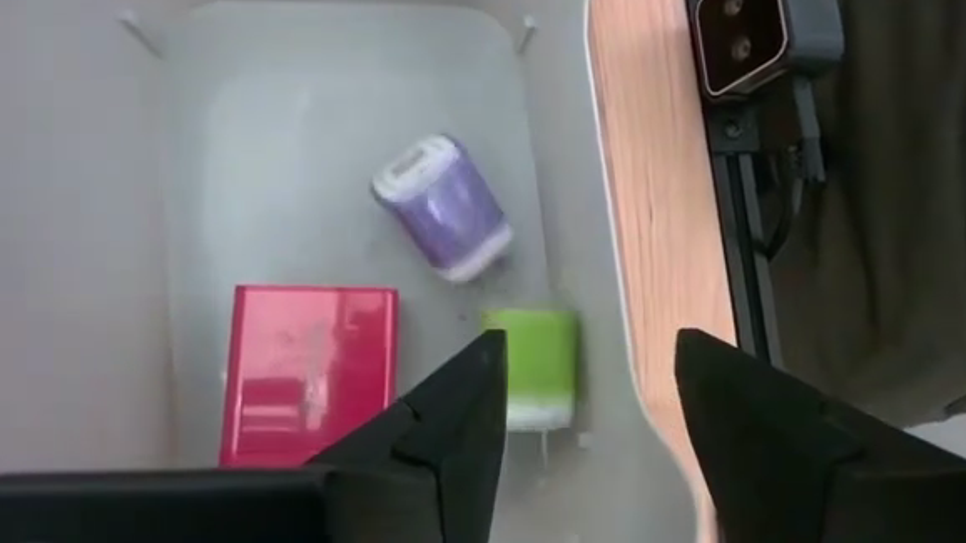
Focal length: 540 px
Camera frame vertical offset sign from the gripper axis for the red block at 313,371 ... Down.
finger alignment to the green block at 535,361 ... Left: 1.1 centimeters, down: 3.3 centimeters.
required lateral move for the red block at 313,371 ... Left.
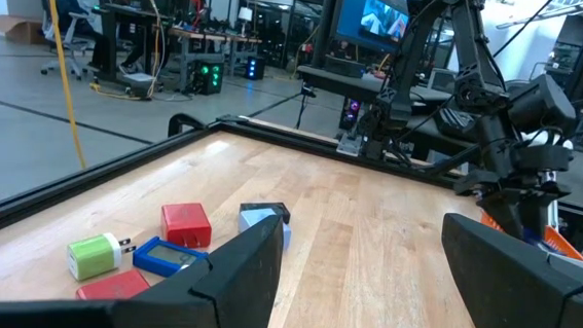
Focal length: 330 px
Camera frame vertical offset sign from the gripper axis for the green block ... Down.
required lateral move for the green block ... Left.
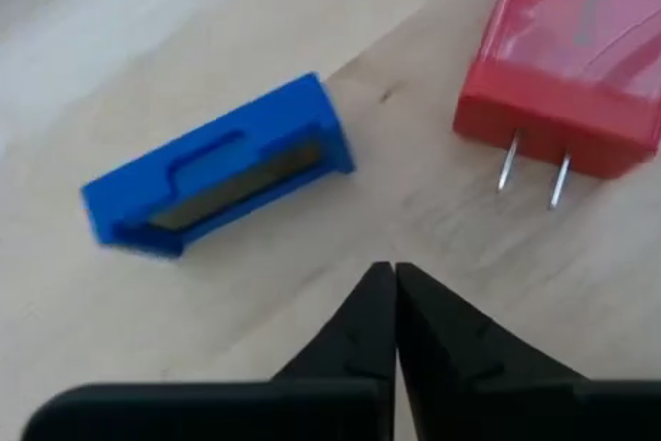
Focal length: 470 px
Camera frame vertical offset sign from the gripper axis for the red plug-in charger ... Up.
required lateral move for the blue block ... Left.
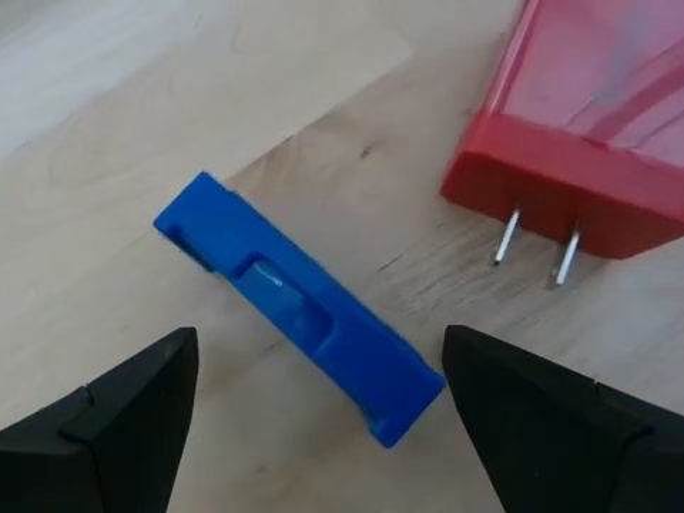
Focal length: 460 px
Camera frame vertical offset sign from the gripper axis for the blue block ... Up.
